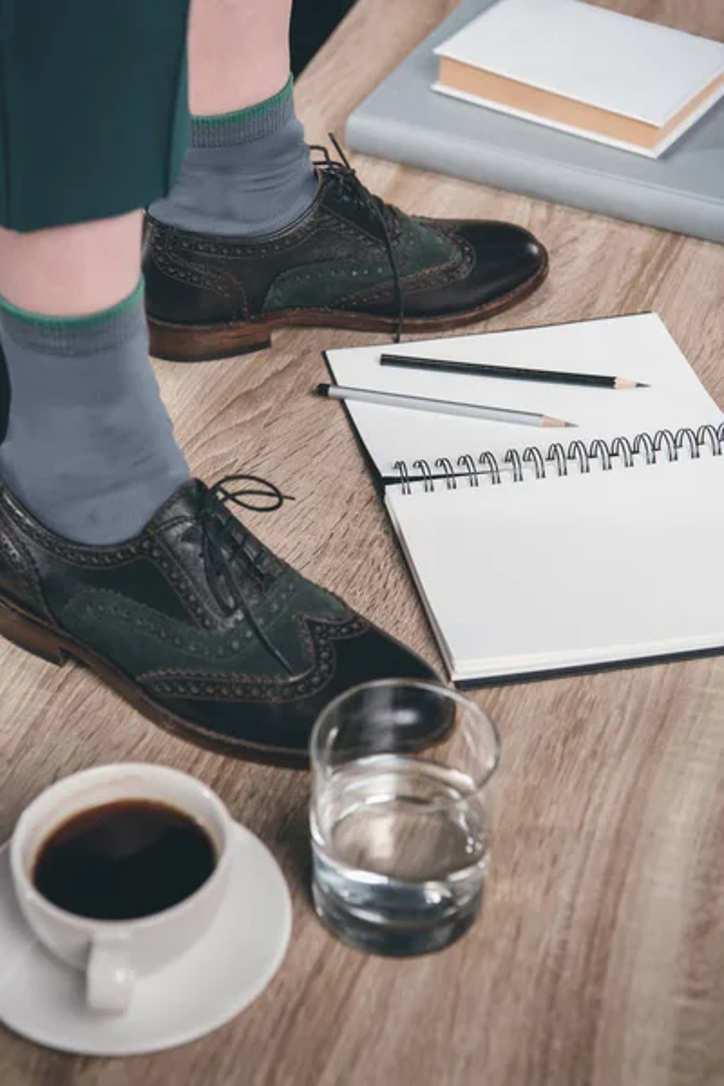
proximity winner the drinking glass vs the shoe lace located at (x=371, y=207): The drinking glass
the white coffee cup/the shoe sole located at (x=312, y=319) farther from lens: The shoe sole
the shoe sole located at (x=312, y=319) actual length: 0.25 m
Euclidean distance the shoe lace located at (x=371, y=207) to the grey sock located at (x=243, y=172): 0.09 m
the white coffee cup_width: 0.10 m
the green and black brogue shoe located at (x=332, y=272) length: 0.25 m
